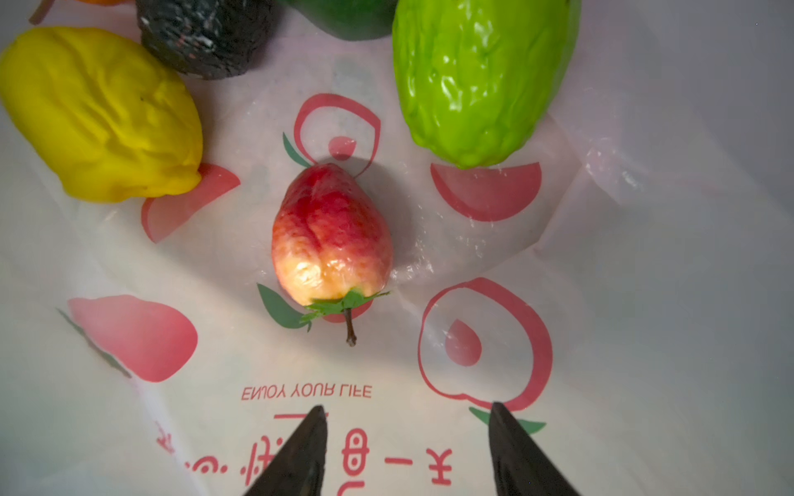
Query: In this photo, which edge of the red fruit at pixel (331, 234) faces toward the green fruit at pixel (481, 82): left or right?
A) right B) left
Result: A
Query: If the red fruit at pixel (331, 234) is struck on the side facing away from the green fruit at pixel (481, 82), which way does it get knocked from the camera's view, right or left?
A) left B) right
Result: B
Query: With y growing downward, would a filter keeping objects whose y is greater than the y of the red fruit at pixel (331, 234) keep the green fruit at pixel (481, 82)?
A) no B) yes
Result: A
Query: If rows were numbered upward starting from the bottom edge, which of the red fruit at pixel (331, 234) or the green fruit at pixel (481, 82) would be in a higher-numbered row?
A) the red fruit B) the green fruit
Result: B
